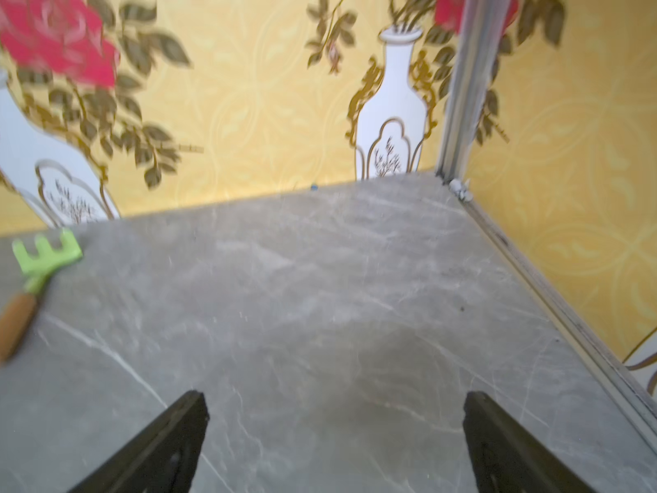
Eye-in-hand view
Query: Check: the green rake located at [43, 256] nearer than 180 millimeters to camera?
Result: no
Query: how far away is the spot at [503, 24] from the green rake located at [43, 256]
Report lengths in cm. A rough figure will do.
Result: Straight line: 70 centimeters.
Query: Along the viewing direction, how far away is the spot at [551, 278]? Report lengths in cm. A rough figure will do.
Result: 35 centimeters or so.
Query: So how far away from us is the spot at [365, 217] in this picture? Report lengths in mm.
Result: Roughly 424 millimeters from the viewpoint.
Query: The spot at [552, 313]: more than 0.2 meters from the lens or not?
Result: yes
